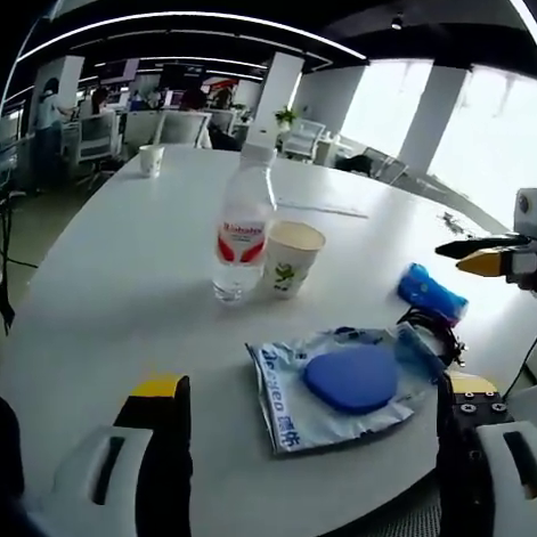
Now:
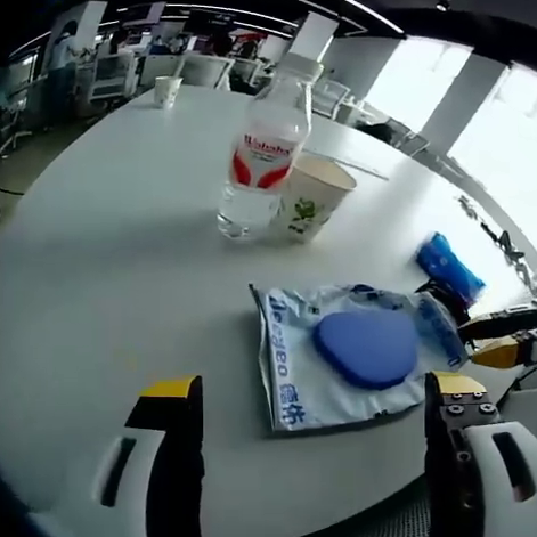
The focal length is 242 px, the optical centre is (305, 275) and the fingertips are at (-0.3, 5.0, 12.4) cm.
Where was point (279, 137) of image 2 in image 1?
[251, 220]
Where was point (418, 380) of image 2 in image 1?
[401, 400]
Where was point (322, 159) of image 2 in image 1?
[295, 221]
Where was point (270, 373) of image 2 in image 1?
[268, 409]
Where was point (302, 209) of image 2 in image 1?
[282, 271]
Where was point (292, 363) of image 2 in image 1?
[286, 399]
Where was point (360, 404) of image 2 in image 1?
[348, 426]
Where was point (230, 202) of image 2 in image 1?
[221, 274]
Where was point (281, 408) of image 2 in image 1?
[280, 435]
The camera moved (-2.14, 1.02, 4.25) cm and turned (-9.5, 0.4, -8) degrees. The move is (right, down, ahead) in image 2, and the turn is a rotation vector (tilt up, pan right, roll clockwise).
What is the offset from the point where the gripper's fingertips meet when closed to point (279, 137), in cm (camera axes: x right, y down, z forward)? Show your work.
Match in image 1: (251, 220)
Lens distortion: too large to triangulate
Estimated depth ≈ 15.4 cm
Right of the camera ≈ -1.8 cm
Down from the camera ≈ -10.0 cm
From the fingertips = (right, down, depth) − fingertips = (-1.8, -10.0, 15.4) − (-0.3, 5.0, 12.4) = (-1.5, -15.0, 3.0) cm
Between the fingers? no
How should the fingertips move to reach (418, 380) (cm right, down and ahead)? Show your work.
Match in image 1: (401, 400)
Lens distortion: too large to triangulate
Estimated depth ≈ 18.7 cm
Right of the camera ≈ 10.3 cm
Down from the camera ≈ 9.4 cm
From the fingertips = (right, down, depth) − fingertips = (10.3, 9.4, 18.7) − (-0.3, 5.0, 12.4) = (10.6, 4.4, 6.3) cm
Between the fingers? no
